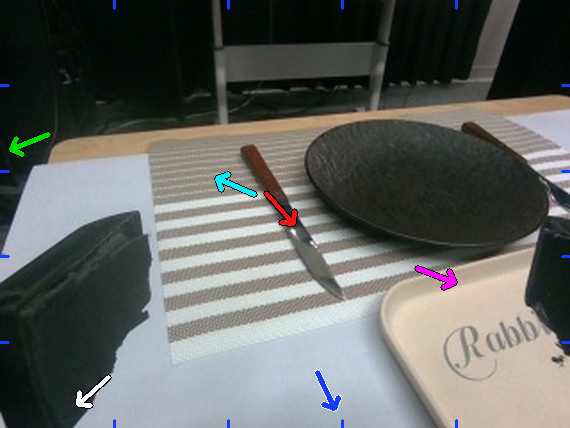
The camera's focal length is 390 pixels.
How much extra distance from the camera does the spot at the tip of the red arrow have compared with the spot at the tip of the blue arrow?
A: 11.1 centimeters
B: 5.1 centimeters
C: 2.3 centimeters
A
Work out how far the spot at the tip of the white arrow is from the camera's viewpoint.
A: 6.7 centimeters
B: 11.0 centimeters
A
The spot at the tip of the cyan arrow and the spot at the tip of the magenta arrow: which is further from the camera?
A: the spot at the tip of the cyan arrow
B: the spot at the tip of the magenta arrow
A
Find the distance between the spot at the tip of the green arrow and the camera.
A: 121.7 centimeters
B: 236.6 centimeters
A
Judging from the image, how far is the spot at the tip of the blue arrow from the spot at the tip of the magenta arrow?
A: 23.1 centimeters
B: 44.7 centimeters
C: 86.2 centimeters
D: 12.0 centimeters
D
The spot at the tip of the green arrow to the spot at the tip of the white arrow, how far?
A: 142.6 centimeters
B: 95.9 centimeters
A
